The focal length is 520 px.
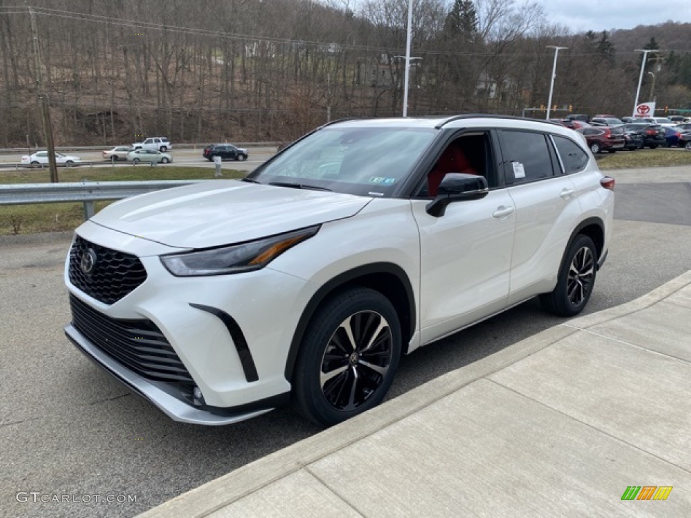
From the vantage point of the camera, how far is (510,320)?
196 inches

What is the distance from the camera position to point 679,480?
2451mm

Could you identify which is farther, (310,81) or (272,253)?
(310,81)

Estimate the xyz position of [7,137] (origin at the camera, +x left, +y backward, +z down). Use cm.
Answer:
(3557, -5512, -1273)

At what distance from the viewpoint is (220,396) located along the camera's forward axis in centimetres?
246

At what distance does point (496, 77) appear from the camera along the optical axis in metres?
75.1

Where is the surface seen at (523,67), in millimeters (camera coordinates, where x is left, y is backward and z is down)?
(-25675, -75438, -27519)

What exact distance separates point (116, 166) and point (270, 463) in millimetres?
39317

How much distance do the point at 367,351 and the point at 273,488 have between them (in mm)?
1008

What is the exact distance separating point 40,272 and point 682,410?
6402 mm

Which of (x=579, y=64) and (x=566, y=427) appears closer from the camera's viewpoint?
(x=566, y=427)

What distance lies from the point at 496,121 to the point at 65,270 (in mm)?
3307

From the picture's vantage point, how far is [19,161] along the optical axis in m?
42.4

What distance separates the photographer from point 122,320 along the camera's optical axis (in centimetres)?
263

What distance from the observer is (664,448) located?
8.87 feet

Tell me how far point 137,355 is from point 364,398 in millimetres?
1308

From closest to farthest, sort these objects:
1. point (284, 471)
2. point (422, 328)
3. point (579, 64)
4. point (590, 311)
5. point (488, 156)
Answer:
point (284, 471) → point (422, 328) → point (488, 156) → point (590, 311) → point (579, 64)

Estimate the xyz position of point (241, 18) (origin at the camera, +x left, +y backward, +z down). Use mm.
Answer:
(13628, -69000, -31652)

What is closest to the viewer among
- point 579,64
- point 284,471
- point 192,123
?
point 284,471

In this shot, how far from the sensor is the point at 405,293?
3.23m

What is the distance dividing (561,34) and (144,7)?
57.7 m

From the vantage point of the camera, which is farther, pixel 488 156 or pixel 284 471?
pixel 488 156

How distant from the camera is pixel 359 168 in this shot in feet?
11.9
